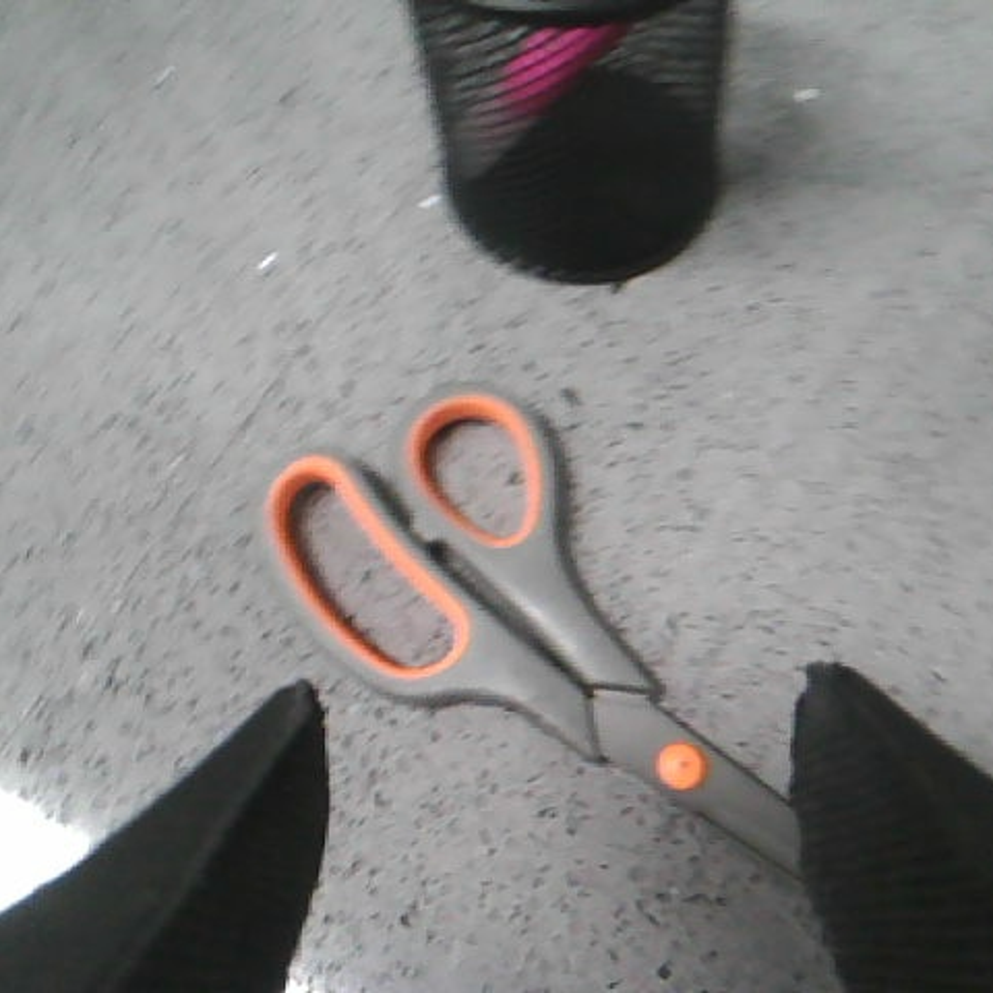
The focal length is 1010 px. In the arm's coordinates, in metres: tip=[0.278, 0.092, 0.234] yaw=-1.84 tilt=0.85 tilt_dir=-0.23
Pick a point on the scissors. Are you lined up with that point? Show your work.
Scissors: pixel (567, 677)
Going straight down, the gripper lands at: (606, 876)
Offset right in the image ≈ -0.006 m
Offset up in the image ≈ 0.042 m
Image right, in the arm's axes = (cos(yaw), sin(yaw)) = (cos(-1.84), sin(-1.84)) = (-0.266, -0.964)
Image up, in the arm's axes = (-sin(yaw), cos(yaw)) = (0.964, -0.266)
Move = offset right × image right + offset up × image up = -0.006 × (-0.266, -0.964) + 0.042 × (0.964, -0.266) = (0.042, -0.005) m
Goal = tip + move = (0.278, 0.092) + (0.042, -0.005) = (0.320, 0.087) m
Length of the move = √(0.042² + (-0.005)²) = 0.042 m
Lined up (within 0.02 m)? 0.042 ≥ 0.02, so no
